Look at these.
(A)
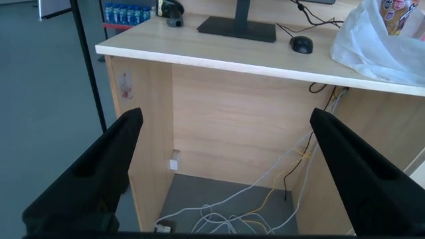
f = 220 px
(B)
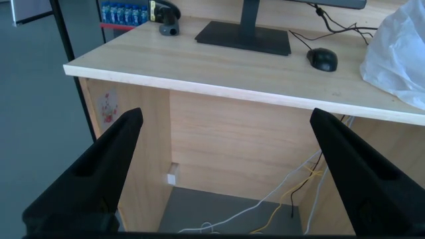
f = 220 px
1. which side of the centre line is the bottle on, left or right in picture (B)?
Left.
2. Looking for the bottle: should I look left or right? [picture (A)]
Left.
